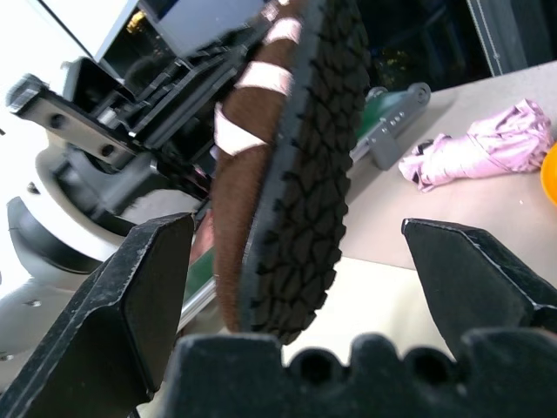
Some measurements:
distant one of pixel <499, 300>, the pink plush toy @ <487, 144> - The pink plush toy @ <487, 144>.
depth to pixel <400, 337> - 299 millimetres.
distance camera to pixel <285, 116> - 115 millimetres.
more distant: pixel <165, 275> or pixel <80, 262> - Pixel <80, 262>.
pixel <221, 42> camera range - 145 millimetres.
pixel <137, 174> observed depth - 130 millimetres.
